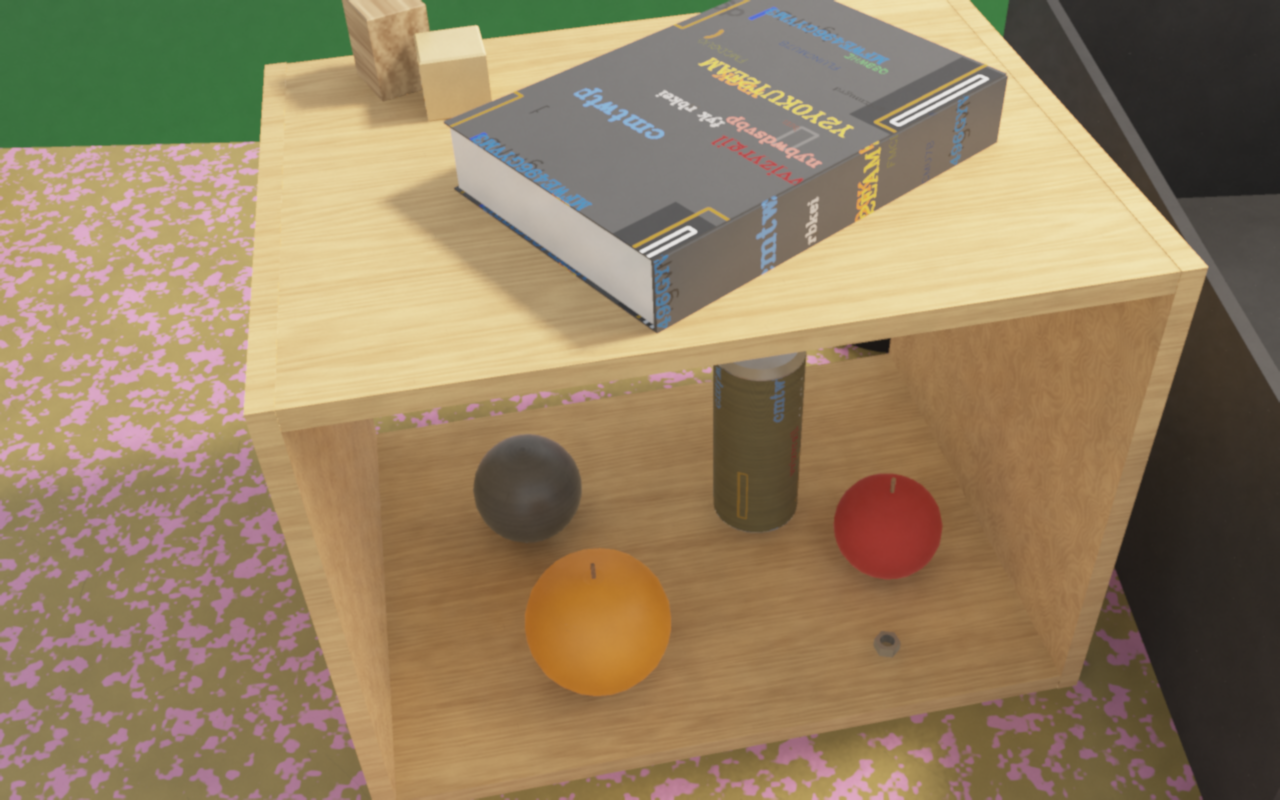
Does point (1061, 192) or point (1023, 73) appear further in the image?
point (1023, 73)

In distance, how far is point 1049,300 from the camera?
0.523m

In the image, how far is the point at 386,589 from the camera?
777mm

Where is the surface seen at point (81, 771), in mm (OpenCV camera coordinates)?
(-307, 204, 703)

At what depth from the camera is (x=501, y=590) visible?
2.534 feet

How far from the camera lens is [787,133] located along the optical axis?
0.552m

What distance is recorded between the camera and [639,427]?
2.870 ft

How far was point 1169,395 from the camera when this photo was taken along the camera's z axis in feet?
2.252

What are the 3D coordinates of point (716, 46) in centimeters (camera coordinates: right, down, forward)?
(3.7, -17.0, 61.4)

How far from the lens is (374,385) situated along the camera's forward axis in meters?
0.493

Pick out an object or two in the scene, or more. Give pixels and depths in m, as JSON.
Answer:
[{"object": "can", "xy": [757, 440], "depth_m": 0.740}]

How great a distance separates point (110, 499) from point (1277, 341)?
82.8cm

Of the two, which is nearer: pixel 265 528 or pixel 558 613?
pixel 558 613

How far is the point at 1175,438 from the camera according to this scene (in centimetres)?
68.1

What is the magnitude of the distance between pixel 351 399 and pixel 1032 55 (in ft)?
2.034

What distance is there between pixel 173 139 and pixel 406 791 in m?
2.233

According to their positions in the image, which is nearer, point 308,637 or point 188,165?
point 308,637

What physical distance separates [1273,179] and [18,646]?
0.999 m
